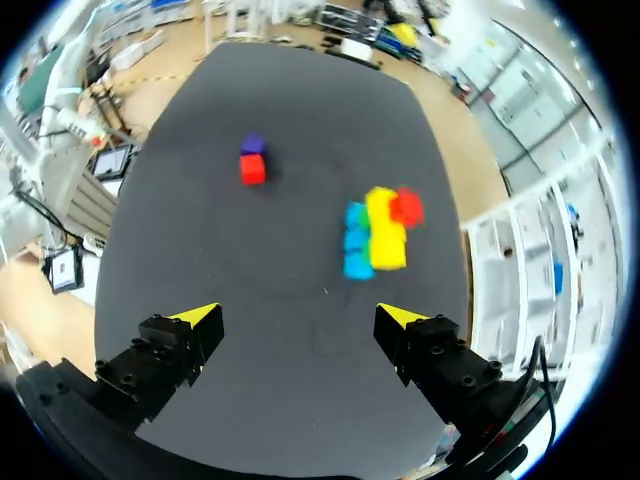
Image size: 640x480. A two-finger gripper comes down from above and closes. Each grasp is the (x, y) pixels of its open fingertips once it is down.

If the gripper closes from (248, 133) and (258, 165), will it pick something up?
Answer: No

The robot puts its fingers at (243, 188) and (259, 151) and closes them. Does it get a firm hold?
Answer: No

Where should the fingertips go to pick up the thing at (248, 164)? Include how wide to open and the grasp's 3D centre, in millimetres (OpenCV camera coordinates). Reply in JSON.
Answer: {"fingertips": [[235, 163], [268, 162]], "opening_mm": 52, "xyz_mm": [-84, -108, 307]}

